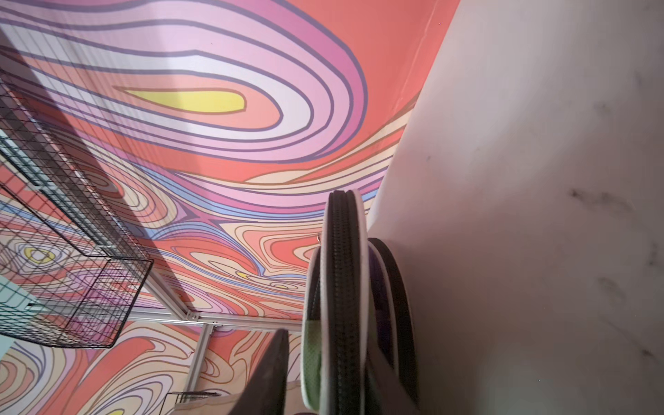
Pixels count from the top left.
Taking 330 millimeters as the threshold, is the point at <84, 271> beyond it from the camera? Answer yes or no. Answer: Yes
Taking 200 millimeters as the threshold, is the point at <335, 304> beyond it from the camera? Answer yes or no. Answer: No
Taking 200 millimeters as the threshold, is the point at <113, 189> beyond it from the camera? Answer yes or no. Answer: Yes
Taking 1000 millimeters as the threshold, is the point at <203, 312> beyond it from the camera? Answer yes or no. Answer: No
